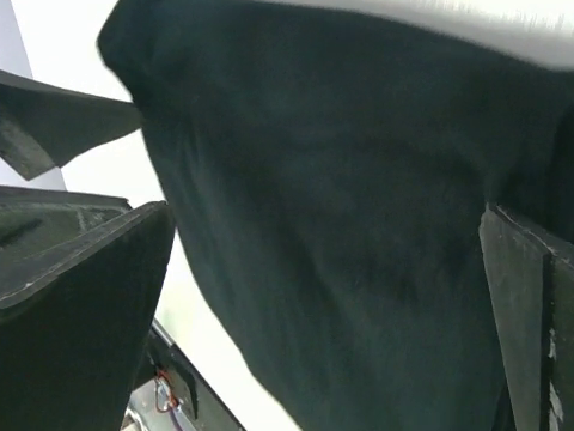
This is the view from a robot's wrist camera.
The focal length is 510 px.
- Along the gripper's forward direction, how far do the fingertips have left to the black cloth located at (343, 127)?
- around 51 mm
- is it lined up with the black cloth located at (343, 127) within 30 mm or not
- yep
